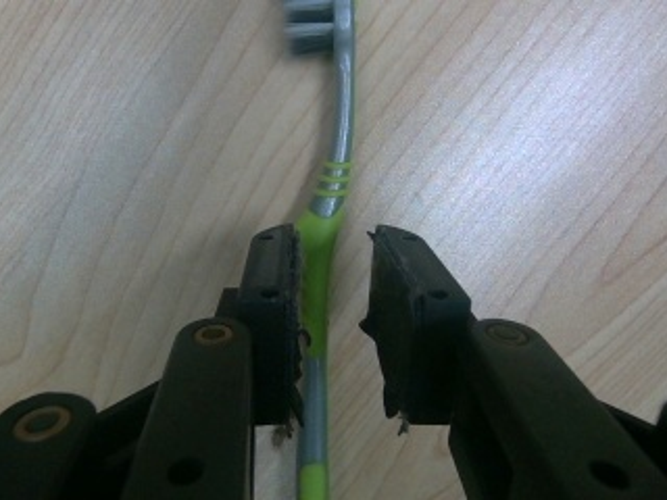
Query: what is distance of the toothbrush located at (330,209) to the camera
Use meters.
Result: 0.108 m.
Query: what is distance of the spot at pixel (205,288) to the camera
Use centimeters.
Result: 12.4 cm.
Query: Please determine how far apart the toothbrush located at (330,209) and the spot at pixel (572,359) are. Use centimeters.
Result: 8.5 cm.
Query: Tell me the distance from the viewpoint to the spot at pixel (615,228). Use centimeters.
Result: 13.0 cm.
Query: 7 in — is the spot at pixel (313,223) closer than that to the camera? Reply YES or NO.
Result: YES.
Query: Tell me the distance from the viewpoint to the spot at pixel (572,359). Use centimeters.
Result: 13.6 cm.
